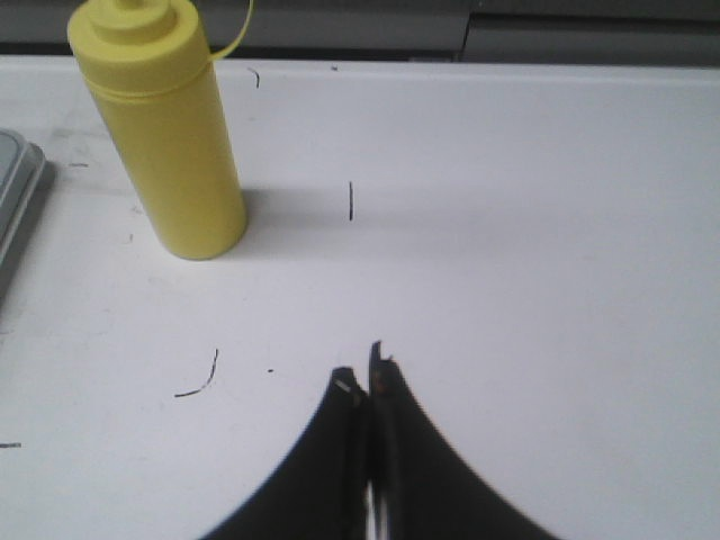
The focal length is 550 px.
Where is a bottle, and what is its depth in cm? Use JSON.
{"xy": [141, 51], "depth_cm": 24.9}
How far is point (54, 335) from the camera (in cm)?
34.6
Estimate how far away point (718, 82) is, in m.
0.507
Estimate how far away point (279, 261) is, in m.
0.382
